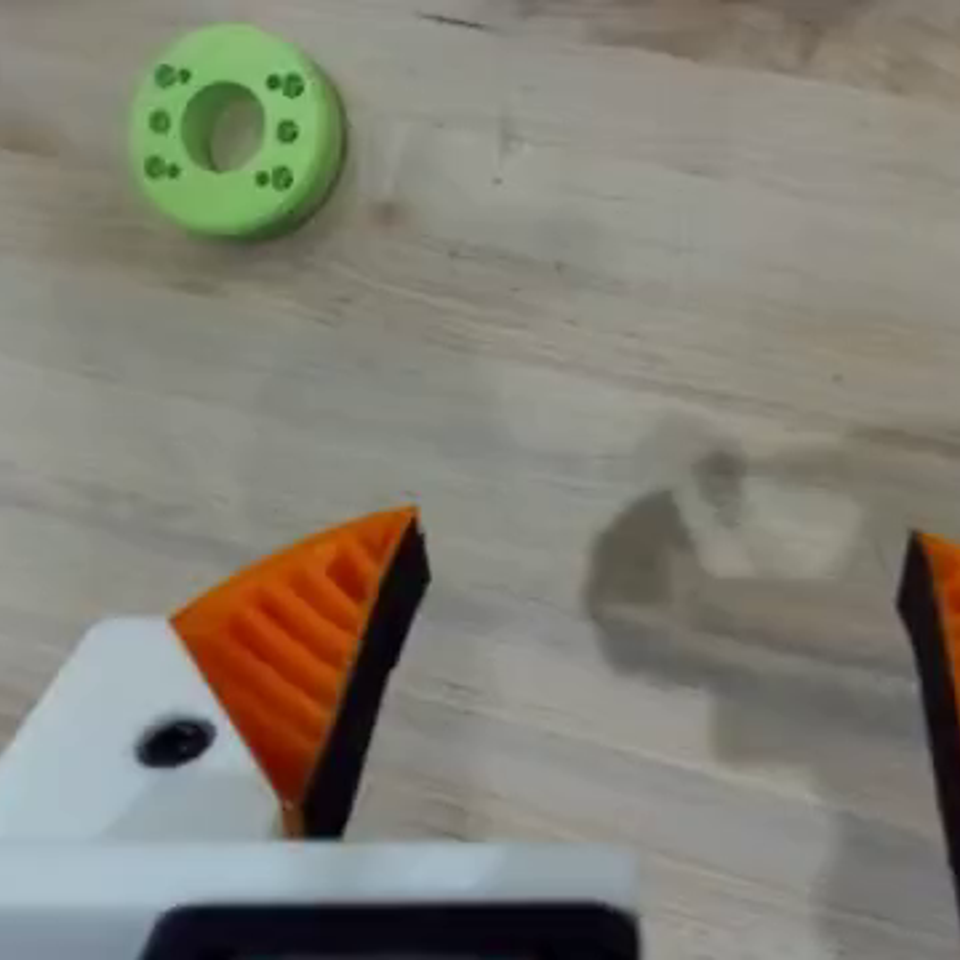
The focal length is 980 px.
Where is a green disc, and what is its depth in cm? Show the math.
Pixel: (225, 65)
Edge pixels: (132, 130), (342, 130)
Apparent span = 342 - 132 = 210 px
Actual span ≈ 9.1 cm
Distance = focal length × actual span / apparent span = 980 × 9.1 / 210 = 42.5 cm
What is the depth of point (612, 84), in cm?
40.5
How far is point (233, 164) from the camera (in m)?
0.42
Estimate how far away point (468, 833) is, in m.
0.41
